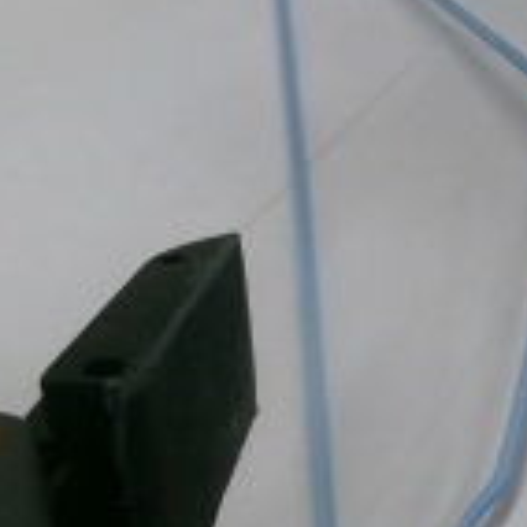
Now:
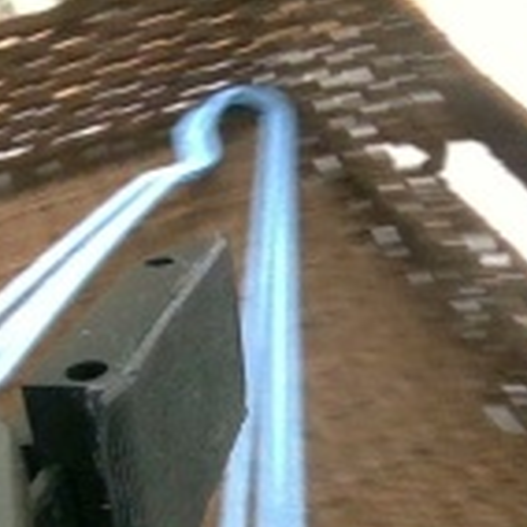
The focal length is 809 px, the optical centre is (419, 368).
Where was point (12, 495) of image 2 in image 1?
on the gripper
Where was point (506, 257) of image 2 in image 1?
out of view
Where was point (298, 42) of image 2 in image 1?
out of view
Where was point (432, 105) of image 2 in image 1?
out of view
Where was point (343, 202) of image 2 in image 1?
out of view
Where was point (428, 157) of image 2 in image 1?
out of view
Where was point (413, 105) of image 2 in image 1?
out of view
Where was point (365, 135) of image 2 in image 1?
out of view
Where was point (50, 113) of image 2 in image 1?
out of view
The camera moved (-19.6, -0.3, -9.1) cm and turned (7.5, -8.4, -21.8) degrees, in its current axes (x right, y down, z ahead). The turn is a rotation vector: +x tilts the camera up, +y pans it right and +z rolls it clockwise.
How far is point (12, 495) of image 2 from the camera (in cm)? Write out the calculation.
In image 1: it moves with the camera, so can't triangulate
Depth ≈ 6.8 cm
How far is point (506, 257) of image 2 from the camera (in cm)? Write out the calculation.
In image 1: out of view, so can't triangulate
Depth ≈ 28.5 cm
